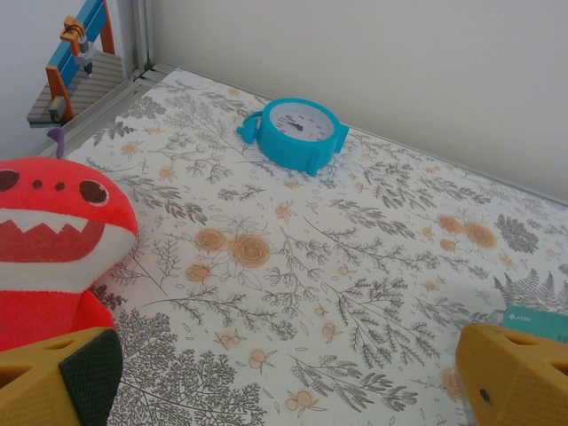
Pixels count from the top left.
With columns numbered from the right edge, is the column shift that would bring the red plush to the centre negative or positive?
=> Negative
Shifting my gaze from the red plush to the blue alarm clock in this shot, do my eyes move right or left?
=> Right
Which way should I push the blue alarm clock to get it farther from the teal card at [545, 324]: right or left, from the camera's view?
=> Left
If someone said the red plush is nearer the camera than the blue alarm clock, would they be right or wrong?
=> Right
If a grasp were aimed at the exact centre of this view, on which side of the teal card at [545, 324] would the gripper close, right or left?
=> Left
